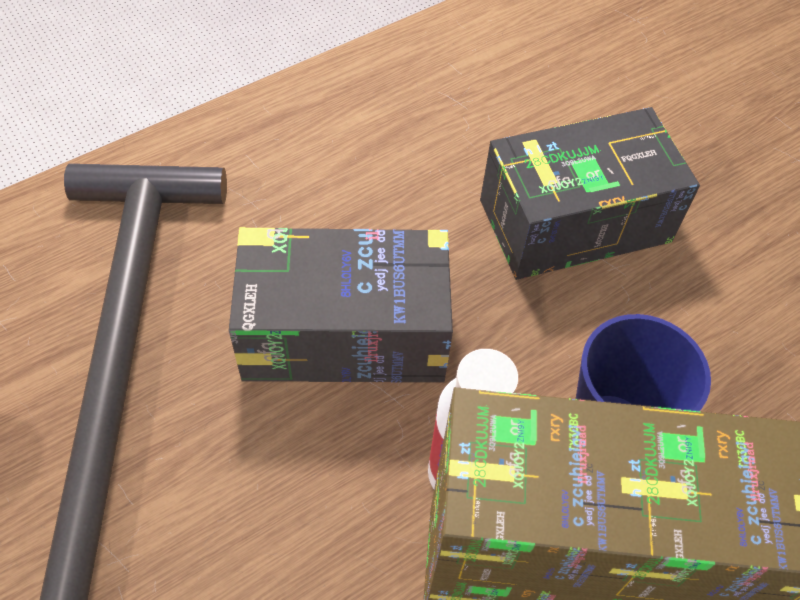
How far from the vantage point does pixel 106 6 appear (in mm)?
1953

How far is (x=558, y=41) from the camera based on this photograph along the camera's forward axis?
757 mm

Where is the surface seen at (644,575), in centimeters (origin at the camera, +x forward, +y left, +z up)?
(37.9, -10.4, -11.7)

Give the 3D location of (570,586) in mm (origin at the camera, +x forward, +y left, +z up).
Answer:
(403, -77, -130)

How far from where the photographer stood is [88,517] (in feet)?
1.643

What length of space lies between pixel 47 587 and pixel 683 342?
37.7cm

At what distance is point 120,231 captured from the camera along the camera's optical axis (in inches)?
23.97

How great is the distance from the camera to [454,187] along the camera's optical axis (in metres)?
0.668

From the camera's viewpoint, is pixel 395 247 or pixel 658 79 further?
pixel 658 79

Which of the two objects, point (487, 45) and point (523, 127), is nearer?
point (523, 127)

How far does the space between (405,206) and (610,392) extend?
0.663 feet

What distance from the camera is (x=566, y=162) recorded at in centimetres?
59.7

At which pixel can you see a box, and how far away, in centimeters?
[585, 191], 58.4 centimeters

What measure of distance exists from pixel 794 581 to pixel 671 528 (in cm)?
5.6

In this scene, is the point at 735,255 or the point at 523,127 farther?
the point at 523,127

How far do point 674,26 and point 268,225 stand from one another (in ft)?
1.318

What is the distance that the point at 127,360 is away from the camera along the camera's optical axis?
560 mm

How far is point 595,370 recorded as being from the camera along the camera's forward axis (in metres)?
0.543
